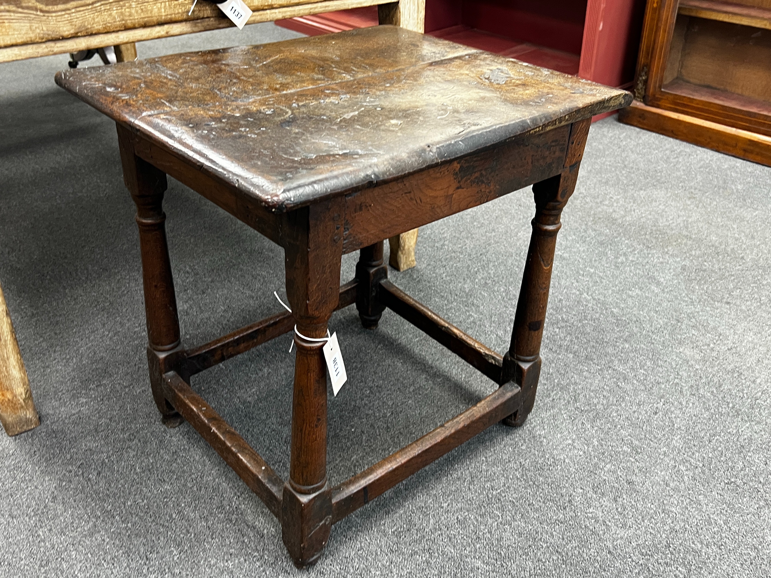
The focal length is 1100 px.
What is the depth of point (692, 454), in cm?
165.2
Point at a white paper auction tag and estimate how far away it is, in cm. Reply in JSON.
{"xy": [335, 363], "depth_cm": 133.2}
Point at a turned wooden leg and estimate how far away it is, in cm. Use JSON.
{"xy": [309, 377], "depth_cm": 132.2}
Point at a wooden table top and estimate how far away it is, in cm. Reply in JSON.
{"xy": [333, 107], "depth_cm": 136.1}
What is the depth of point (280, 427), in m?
1.677
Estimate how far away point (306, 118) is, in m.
1.324
